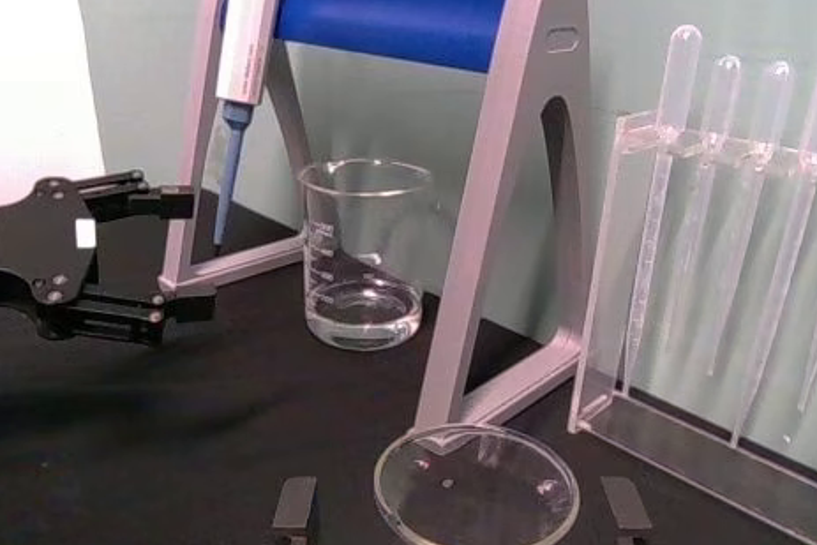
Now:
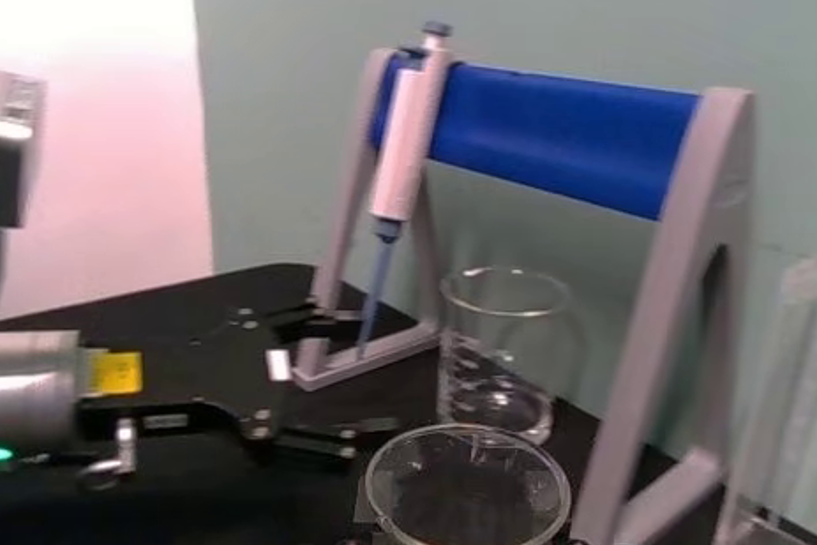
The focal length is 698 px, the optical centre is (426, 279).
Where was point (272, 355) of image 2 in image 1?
[79, 224]
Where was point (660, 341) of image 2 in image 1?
[493, 197]
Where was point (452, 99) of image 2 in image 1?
out of view
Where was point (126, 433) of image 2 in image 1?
out of view
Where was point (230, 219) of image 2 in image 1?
[119, 148]
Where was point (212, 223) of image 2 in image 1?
[102, 154]
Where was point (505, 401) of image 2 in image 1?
[368, 292]
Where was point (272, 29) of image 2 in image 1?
out of view
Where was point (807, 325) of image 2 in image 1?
[646, 181]
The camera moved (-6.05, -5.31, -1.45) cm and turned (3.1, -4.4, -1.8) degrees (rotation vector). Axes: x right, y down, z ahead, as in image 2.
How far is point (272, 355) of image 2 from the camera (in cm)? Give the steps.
Match in image 1: (79, 224)
Lens distortion: small
With the camera's turn undone = (79, 224) rotated by (-3.1, 4.4, 1.8) degrees = (146, 253)
Disparity in x = 146 - 272 = -126 px
Pixels from centre = 146 - 426 = -280 px
Depth = (focal length * move right - pixels from centre * move ahead) / disparity = (698 * (-6.05) - (-280) * (-1.45)) / (-126) = (-4222.9 - 406) / (-126) = -4628.9 / (-126) = 36.7 cm
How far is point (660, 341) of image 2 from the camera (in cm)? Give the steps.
Match in image 1: (493, 197)
Lens distortion: small
With the camera's turn undone = (493, 197) rotated by (-3.1, 4.4, 1.8) degrees = (549, 237)
Disparity in x = 549 - 660 = -111 px
Pixels from centre = 549 - 426 = 123 px
Depth = (focal length * move right - pixels from centre * move ahead) / disparity = (698 * (-6.05) - 123 * (-1.45)) / (-111) = (-4222.9 - (-178.35)) / (-111) = -4044.55 / (-111) = 36.4 cm
